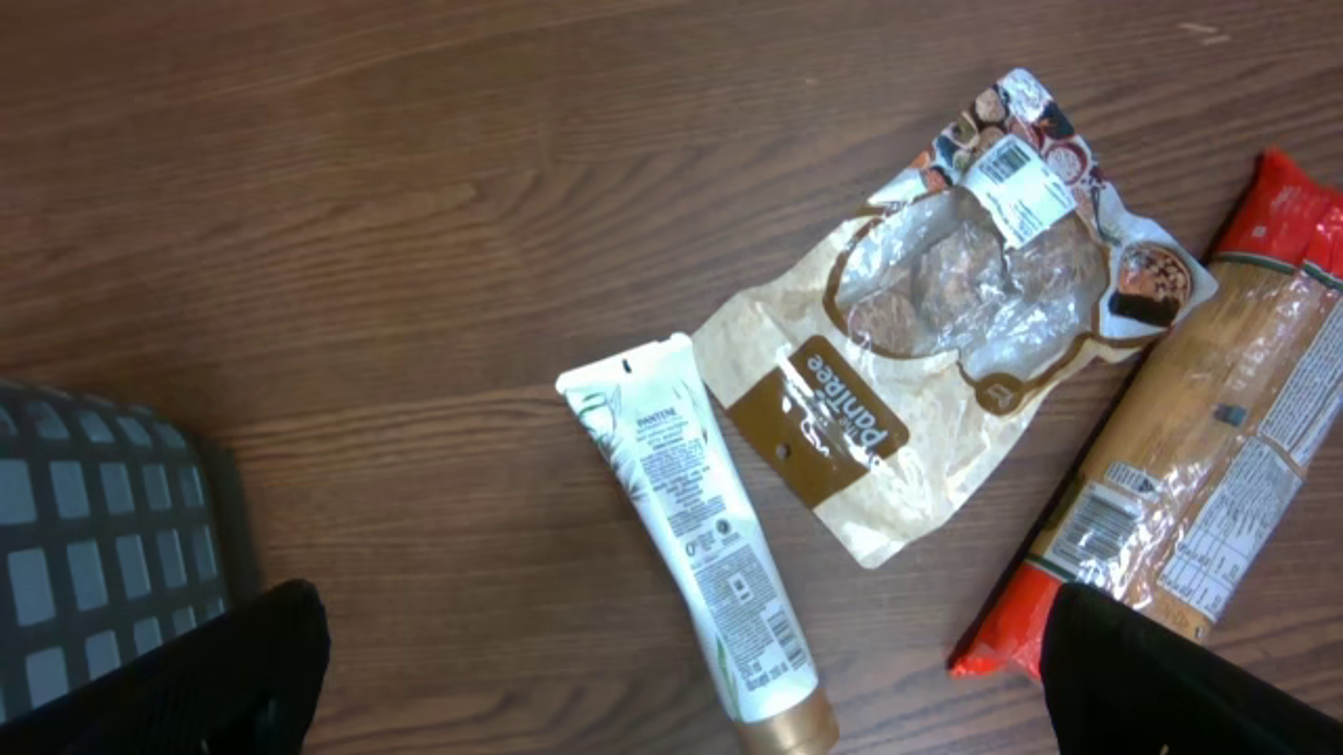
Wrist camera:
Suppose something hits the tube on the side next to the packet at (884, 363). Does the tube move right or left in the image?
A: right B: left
B
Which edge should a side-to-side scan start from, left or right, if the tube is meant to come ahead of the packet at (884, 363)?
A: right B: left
B
